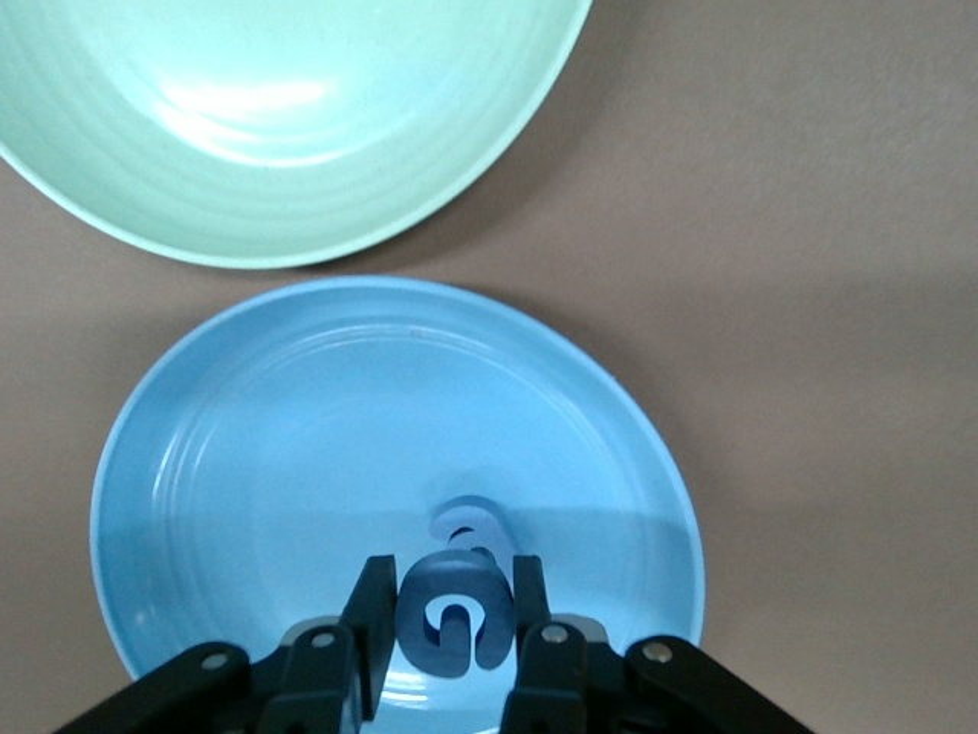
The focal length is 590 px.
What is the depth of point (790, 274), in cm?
18.7
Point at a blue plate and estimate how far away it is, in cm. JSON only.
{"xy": [294, 444], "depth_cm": 21.5}
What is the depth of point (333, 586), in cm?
22.7
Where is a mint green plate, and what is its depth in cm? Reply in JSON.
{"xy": [229, 133], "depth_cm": 19.6}
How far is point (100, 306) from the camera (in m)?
0.217
